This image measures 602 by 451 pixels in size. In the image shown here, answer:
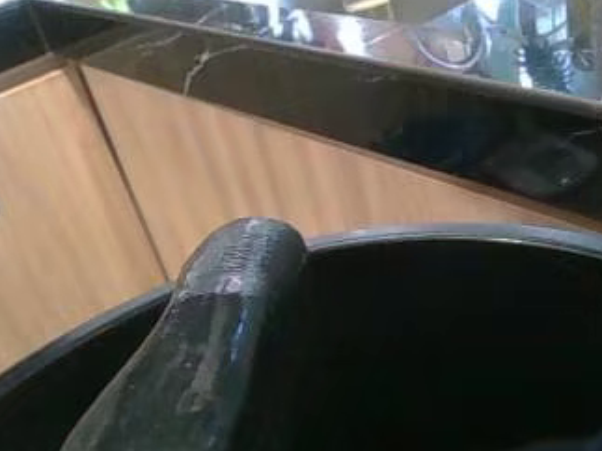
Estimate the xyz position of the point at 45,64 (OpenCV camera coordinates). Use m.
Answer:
(-0.366, -0.235, 1.148)

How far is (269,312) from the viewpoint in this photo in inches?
3.04

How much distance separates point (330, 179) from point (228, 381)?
2.517ft

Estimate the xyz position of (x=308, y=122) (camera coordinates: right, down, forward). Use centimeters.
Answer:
(0.9, -10.8, 79.2)

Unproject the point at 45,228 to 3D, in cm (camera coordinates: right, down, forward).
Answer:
(-38.0, 0.3, 120.7)

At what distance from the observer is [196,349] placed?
7.0cm

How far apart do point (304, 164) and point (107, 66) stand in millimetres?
363

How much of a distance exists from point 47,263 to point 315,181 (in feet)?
1.829

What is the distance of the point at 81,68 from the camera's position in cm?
111.4

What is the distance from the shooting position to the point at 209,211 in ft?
3.524

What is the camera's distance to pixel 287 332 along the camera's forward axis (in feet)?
0.267

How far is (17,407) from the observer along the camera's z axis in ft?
0.792

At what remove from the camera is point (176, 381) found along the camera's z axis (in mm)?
68

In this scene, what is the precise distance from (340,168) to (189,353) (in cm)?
73.9

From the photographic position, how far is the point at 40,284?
123.2cm

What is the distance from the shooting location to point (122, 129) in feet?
3.725
